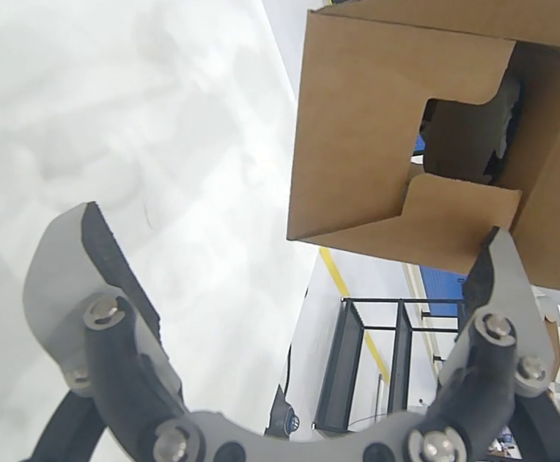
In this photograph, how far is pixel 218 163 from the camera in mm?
374

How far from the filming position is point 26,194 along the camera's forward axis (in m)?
0.209

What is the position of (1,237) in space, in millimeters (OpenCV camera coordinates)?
(-151, 4, 197)

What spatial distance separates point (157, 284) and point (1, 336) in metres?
0.113

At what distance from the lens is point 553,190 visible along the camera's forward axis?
9.6 centimetres

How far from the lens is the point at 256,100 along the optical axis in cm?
44.4

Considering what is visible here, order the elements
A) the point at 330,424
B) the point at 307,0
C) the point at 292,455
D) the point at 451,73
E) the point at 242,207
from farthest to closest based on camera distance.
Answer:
the point at 307,0
the point at 330,424
the point at 242,207
the point at 451,73
the point at 292,455

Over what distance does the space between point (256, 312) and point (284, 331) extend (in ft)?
0.258

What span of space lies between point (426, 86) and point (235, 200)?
315 mm

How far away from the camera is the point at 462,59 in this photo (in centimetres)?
9.0

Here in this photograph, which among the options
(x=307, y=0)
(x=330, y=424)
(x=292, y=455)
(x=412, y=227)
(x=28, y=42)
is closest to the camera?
(x=292, y=455)

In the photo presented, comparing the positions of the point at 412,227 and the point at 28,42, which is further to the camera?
the point at 28,42

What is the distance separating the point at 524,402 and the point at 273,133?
447 mm

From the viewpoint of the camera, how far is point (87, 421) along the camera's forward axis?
79 mm

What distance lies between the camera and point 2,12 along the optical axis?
0.640 ft

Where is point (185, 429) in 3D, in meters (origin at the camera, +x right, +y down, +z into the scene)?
(-0.016, 0.034, 0.062)

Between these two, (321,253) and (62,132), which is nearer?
(62,132)

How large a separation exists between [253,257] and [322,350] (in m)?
1.836

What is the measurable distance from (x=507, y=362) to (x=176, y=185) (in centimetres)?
29.1

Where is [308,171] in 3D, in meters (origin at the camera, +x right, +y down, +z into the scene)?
(0.010, -0.021, 0.123)

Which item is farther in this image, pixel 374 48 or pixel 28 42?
pixel 28 42

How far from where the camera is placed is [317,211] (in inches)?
5.17

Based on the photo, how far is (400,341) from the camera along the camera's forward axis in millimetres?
2017
